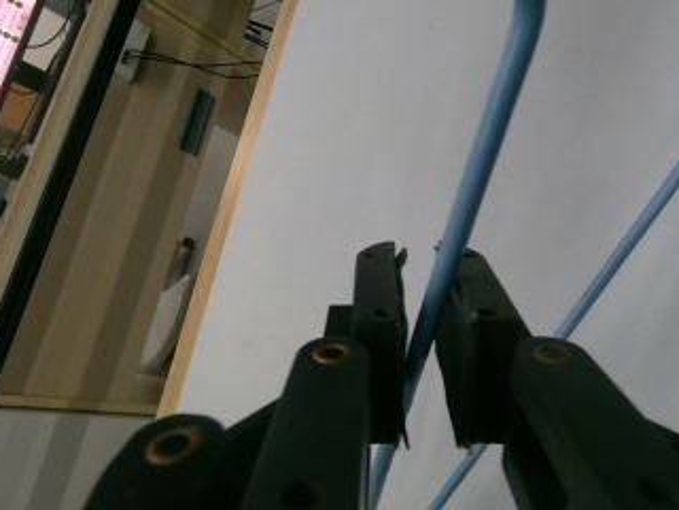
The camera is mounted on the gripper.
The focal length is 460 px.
1. At what distance from the camera does the spot at 355,41 appear? Report lengths in cm.
about 37.3 centimetres
2. At what distance from the camera does the spot at 39,164 appear? Report lengths in cm.
about 107.9 centimetres
3. At what distance from the camera does the spot at 552,455 appear? Report lengths in cm.
about 5.5 centimetres
4. At what distance from the camera does the spot at 198,213 appear? Report lengths in cm.
about 217.3 centimetres
